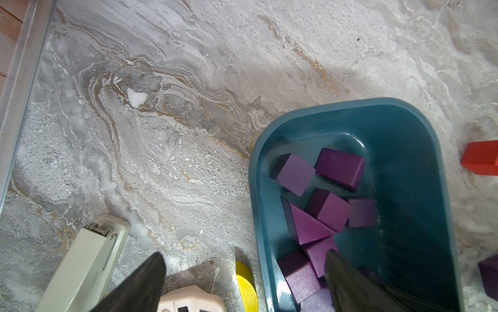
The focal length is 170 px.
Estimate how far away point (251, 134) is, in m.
0.20
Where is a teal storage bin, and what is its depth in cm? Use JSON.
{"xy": [379, 129], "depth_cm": 17.8}
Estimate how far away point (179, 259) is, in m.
0.19
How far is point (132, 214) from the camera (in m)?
0.18
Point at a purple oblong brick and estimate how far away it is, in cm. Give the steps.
Pixel: (339, 166)
Endpoints: (334, 181), (345, 153)
Apparent span = sqrt((345 - 334)**2 + (181 - 153)**2) = 30 px
Physical span ~ 3.1 cm
Distance = focal length * physical span / apparent span = 170 * 3.1 / 30 = 17.6 cm
